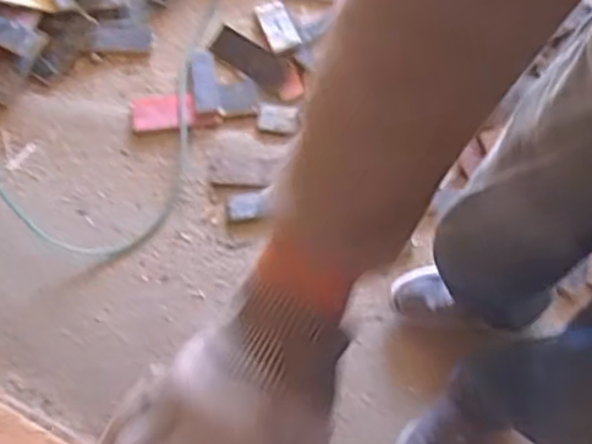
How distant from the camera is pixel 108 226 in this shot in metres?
1.38

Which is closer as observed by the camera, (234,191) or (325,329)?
(325,329)

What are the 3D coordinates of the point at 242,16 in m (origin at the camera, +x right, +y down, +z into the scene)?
(-0.124, -0.474, 1.618)

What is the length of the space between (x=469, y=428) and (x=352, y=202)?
928 mm

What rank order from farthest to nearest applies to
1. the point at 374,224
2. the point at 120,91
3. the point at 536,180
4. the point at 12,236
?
the point at 120,91, the point at 12,236, the point at 536,180, the point at 374,224

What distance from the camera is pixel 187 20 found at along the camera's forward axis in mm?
1597

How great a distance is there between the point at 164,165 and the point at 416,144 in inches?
44.27

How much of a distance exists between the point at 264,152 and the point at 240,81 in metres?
0.20

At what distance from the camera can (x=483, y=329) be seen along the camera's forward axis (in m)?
1.28

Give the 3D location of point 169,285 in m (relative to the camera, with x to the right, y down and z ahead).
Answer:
(-0.241, 0.119, 1.345)

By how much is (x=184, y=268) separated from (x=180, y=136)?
29.3 centimetres

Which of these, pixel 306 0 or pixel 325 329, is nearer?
pixel 325 329

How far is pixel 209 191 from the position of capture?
1426 mm

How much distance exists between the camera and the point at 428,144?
37.7 centimetres

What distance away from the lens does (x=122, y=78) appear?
60.90 inches

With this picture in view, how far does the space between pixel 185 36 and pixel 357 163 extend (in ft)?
4.28

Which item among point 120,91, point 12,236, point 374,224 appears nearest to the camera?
point 374,224

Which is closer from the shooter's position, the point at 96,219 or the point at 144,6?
the point at 96,219

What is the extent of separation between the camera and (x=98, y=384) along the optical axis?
129.5 centimetres

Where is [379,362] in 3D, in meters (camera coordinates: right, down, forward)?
(0.136, 0.237, 1.287)

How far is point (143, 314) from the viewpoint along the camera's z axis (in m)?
1.33

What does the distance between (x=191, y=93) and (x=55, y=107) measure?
298 millimetres

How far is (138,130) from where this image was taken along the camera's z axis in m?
1.47
